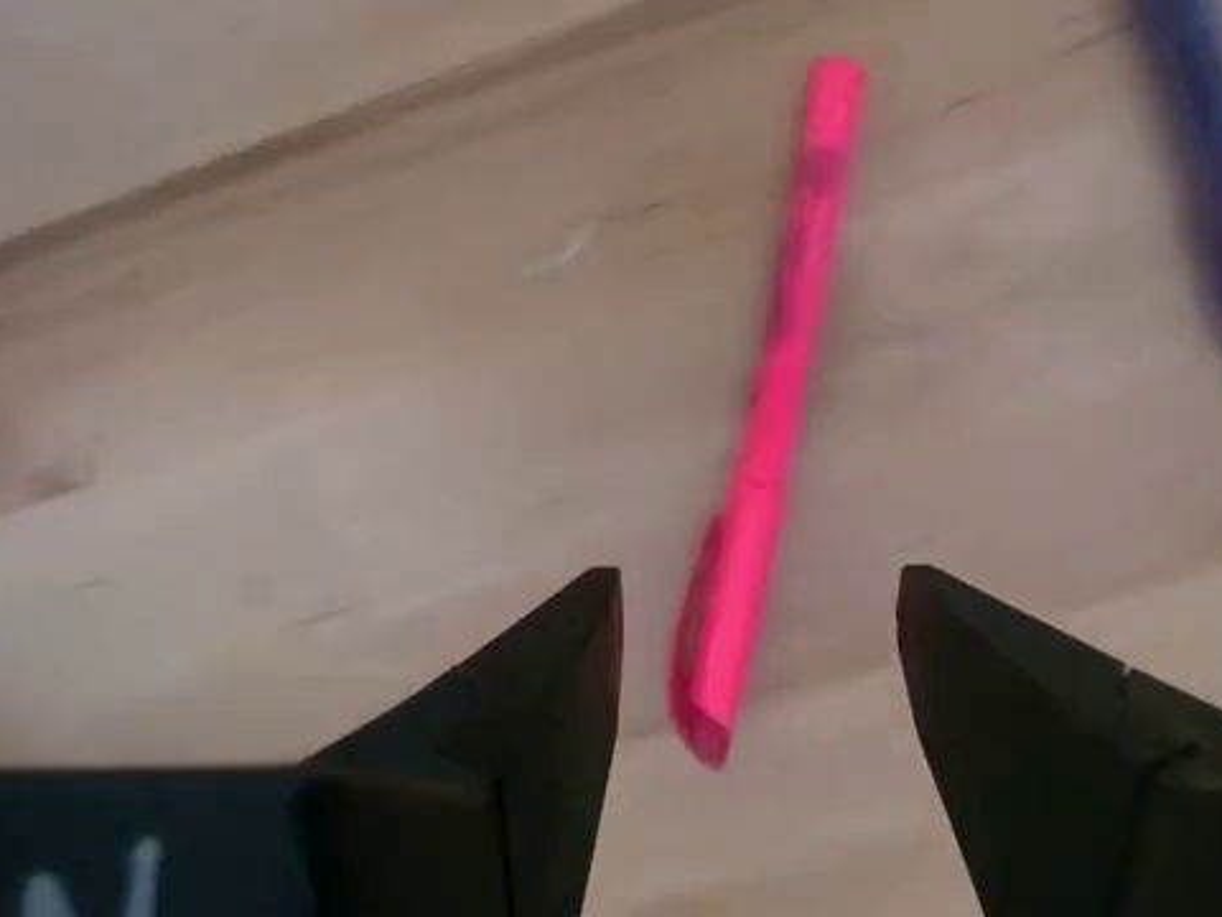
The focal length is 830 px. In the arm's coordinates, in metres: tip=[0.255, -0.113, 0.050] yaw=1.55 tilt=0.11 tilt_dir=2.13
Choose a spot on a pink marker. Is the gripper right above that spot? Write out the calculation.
Pink marker: pixel (721, 615)
Spot straight below the gripper: (715, 478)
Error right in the image ≈ 0.001 m
Error up in the image ≈ -0.026 m
Image right, in the arm's axes = (cos(yaw), sin(yaw)) = (cos(1.55), sin(1.55)) = (0.021, 1.000)
Image up, in the arm's axes = (-sin(yaw), cos(yaw)) = (-1.000, 0.021)
Move = error right · image right + error up · image up = 0.001 · (0.021, 1.000) + (-0.026) · (-1.000, 0.021) = (0.026, 0.000) m
Goal = tip + move = (0.255, -0.113) + (0.026, 0.000) = (0.281, -0.113) m
Distance to move = √(0.026² + 0.000²) = 0.026 m
Lined up (within 0.02 m)? 0.026 ≥ 0.02, so no
